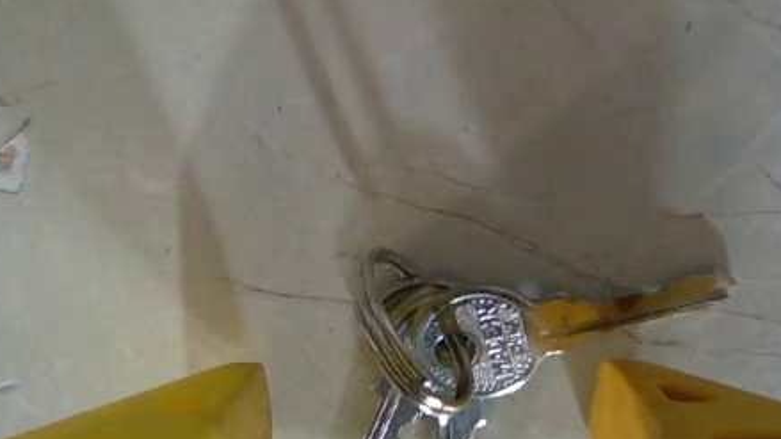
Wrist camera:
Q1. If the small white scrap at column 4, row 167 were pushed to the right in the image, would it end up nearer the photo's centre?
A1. yes

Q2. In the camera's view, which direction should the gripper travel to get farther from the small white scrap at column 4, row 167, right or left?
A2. right

